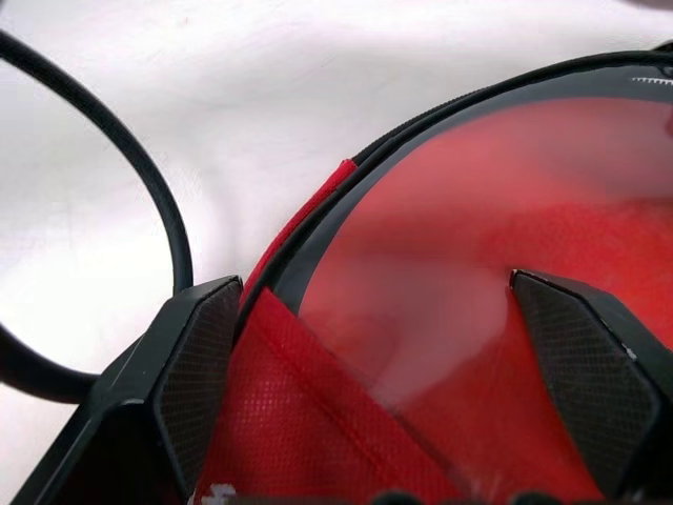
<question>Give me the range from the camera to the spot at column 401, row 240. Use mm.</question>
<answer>110</answer>
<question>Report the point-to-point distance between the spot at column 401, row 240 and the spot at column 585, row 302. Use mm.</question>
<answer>47</answer>
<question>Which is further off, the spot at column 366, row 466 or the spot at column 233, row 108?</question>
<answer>spot at column 233, row 108</answer>
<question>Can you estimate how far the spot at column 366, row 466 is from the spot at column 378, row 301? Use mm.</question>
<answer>37</answer>
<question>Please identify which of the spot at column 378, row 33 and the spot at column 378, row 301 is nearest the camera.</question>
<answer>spot at column 378, row 301</answer>
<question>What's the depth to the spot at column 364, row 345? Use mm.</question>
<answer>96</answer>
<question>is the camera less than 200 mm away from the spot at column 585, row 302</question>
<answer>yes</answer>
